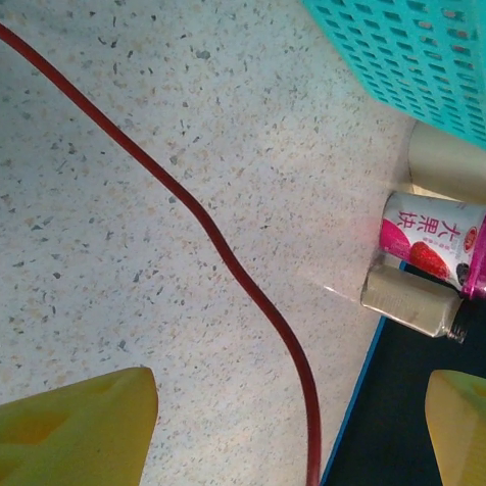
**Would turning the camera to the left make the teal basket at [422, 66] drift toward the edge of the frame?**
Yes.

**In a sideways sweep starting at the far left edge of the camera view, does the gripper line up with the pink-lidded cup before or after its current spot?**
After.

**If the gripper moved a little to the left in this view, would it get closer to the pink-lidded cup?**
No.

**If you counted objects on each side of the photo's vertical midline, which side's count, right or left, would leave out the teal basket at [422, 66]?**
Left.

